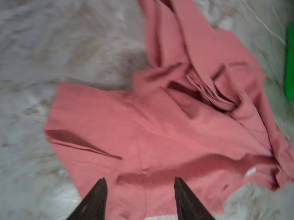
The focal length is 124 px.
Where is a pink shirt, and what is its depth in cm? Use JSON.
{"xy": [157, 133], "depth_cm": 21.8}
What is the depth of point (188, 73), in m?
0.21
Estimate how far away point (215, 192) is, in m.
0.24
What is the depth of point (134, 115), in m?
0.21
